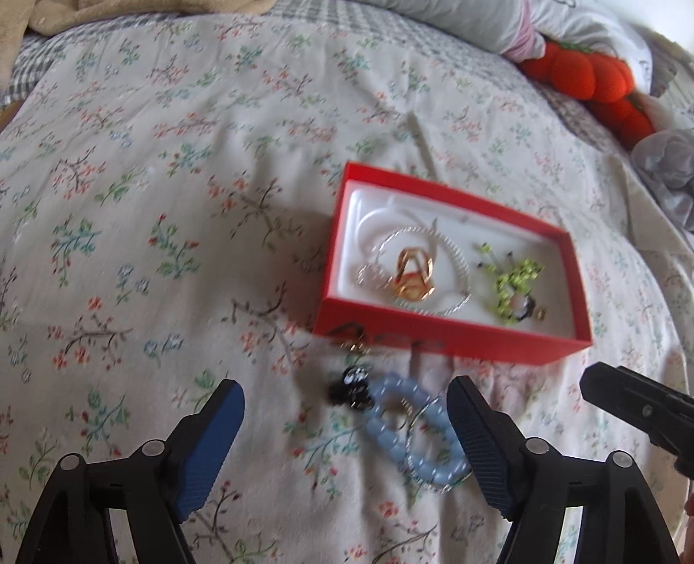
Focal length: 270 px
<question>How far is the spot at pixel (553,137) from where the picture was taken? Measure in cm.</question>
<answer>38.0cm</answer>
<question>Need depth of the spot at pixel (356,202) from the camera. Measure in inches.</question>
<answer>7.5in</answer>
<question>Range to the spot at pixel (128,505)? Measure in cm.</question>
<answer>4.6cm</answer>
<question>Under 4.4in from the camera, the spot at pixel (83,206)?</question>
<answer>nope</answer>
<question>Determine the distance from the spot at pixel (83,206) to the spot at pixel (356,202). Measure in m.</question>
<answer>0.206m</answer>
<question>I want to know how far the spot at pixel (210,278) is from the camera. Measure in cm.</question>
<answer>18.2cm</answer>
